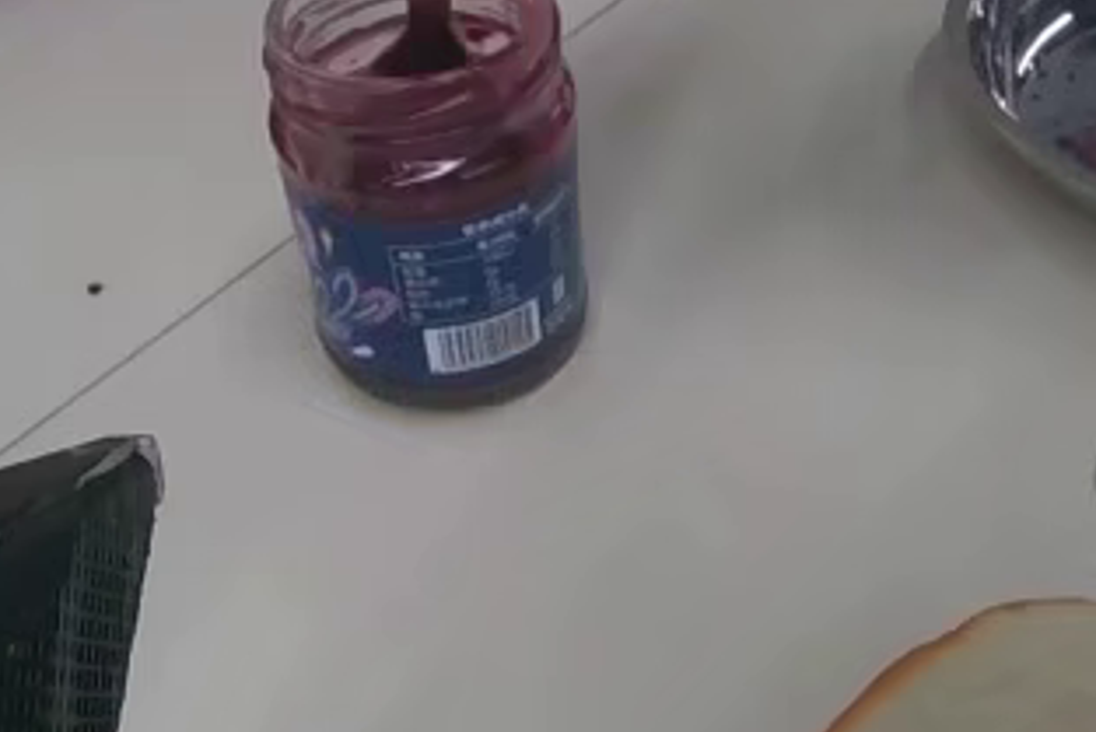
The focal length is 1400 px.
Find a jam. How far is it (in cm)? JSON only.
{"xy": [432, 183], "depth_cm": 23.9}
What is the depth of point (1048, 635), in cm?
22.6
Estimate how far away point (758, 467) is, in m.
0.269
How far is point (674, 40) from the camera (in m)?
0.375
